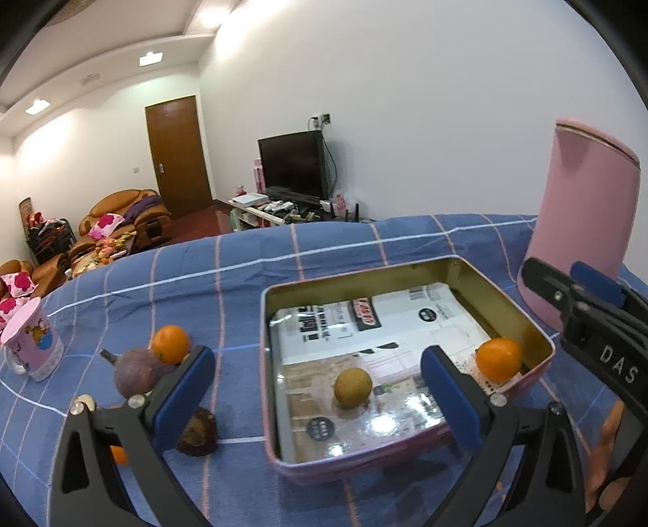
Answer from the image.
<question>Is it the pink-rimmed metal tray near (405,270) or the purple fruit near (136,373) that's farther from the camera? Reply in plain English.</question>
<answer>The pink-rimmed metal tray is deeper.</answer>
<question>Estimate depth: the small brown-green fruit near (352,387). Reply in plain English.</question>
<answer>Maybe 151 millimeters.</answer>
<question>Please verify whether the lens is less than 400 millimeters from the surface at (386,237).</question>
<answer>yes</answer>
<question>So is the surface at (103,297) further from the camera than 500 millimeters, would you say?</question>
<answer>no</answer>
